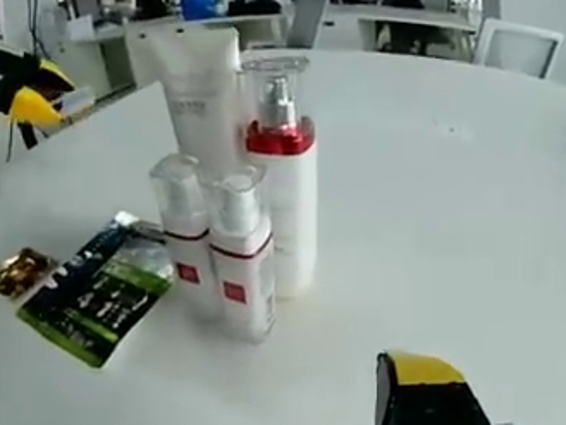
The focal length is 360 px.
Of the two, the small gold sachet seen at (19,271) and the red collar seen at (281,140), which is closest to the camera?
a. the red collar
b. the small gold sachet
a.
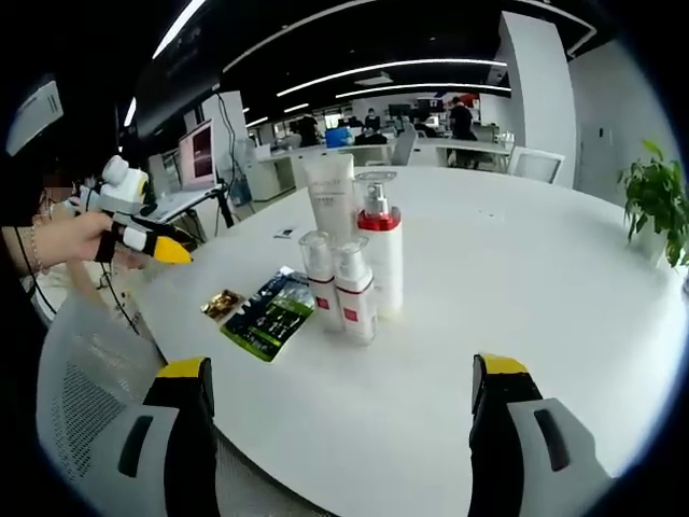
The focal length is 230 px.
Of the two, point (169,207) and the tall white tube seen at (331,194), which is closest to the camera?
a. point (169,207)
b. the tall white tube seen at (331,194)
b.
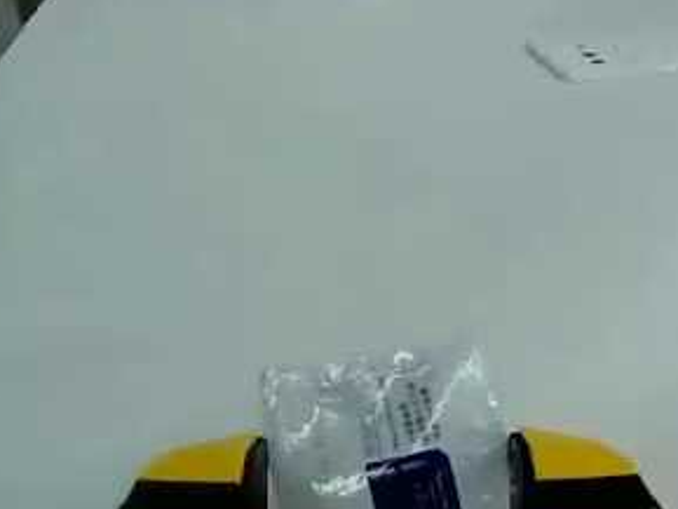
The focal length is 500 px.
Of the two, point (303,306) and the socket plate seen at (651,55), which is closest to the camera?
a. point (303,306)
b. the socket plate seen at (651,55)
a.
